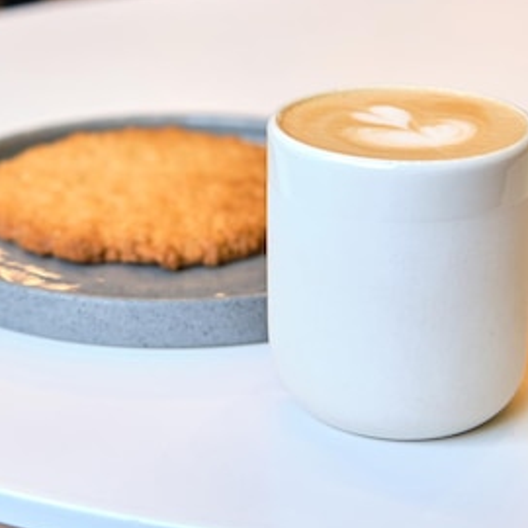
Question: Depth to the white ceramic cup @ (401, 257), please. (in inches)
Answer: 31 inches

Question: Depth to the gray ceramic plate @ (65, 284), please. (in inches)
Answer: 34 inches

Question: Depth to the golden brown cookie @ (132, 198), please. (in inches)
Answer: 36 inches

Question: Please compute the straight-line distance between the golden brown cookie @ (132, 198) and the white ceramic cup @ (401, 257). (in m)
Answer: 0.14 meters

